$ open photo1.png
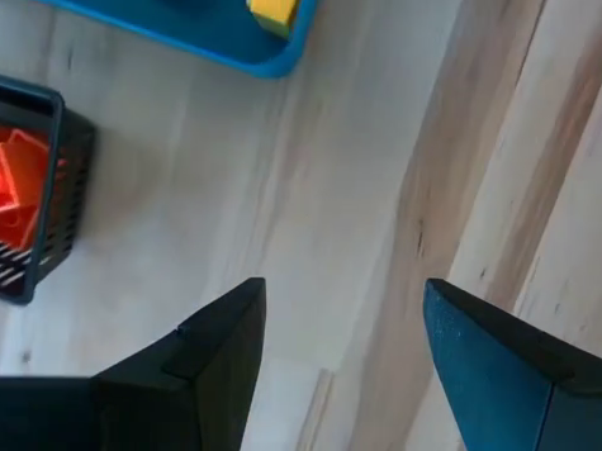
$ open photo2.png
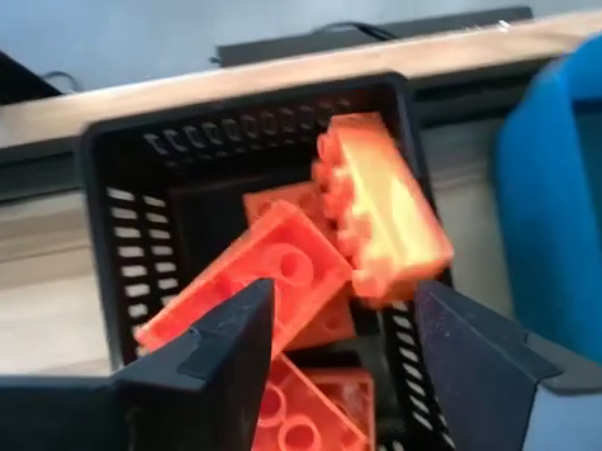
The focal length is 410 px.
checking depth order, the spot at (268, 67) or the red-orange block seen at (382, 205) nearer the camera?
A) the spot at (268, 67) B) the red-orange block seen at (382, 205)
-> B)
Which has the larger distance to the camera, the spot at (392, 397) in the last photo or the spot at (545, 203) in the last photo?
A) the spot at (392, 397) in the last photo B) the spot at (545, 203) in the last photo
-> A)
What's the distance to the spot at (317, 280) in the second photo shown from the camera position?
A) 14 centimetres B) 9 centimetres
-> A)
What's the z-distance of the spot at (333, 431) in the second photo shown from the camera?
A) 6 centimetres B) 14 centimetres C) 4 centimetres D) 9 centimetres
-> B)
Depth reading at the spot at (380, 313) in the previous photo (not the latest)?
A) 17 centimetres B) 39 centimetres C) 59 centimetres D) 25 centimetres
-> D)
